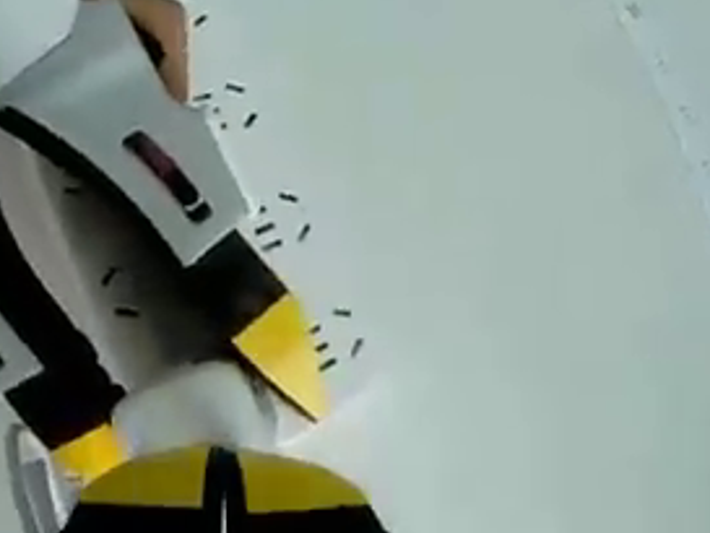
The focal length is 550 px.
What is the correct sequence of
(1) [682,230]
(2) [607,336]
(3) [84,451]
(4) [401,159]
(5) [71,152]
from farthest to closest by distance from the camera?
(1) [682,230]
(2) [607,336]
(4) [401,159]
(3) [84,451]
(5) [71,152]

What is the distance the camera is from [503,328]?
0.252 metres

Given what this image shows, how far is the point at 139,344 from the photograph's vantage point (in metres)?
0.166

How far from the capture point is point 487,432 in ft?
0.801

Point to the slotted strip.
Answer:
[274,172]

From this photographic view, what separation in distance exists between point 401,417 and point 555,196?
136 millimetres

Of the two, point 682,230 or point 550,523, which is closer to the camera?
point 550,523

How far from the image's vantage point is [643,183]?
30.4 centimetres

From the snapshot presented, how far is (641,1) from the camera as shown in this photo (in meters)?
0.337

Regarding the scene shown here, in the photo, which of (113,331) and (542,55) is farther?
(542,55)

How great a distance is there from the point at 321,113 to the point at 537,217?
0.120m

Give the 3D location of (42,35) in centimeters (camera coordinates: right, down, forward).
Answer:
(-5.1, -3.9, 7.4)

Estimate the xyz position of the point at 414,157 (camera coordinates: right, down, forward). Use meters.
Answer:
(0.028, -0.048, 0.242)

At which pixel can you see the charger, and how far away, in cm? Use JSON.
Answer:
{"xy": [170, 422], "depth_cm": 12.8}

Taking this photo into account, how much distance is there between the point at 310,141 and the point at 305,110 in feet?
0.046

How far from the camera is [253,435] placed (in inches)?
5.43

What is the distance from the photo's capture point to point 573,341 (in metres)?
0.268

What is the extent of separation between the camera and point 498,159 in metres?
0.260

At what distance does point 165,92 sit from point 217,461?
8.2cm
